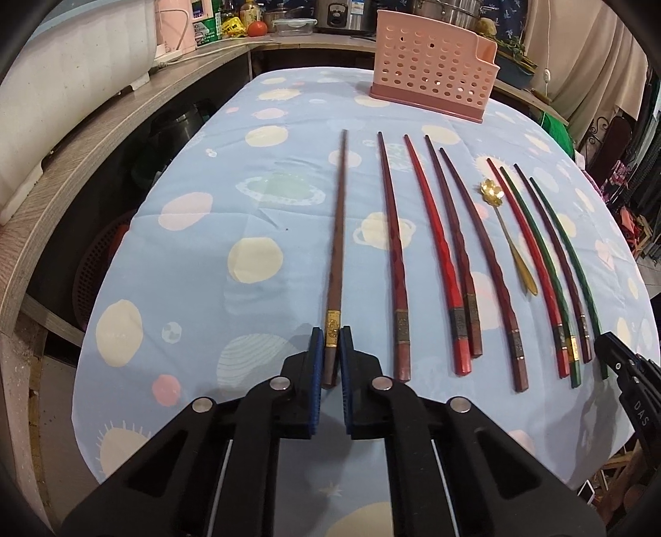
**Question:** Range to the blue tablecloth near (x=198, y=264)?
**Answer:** Its depth is about 15.0 cm.

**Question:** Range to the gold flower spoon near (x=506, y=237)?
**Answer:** Its depth is about 17.4 cm.

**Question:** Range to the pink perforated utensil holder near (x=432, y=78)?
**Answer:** Its depth is about 26.4 cm.

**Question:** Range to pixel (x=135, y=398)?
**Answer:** Its depth is about 10.0 cm.

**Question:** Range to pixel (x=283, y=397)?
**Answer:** Its depth is about 7.3 cm.

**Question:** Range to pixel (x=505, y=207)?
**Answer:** Its depth is about 19.5 cm.

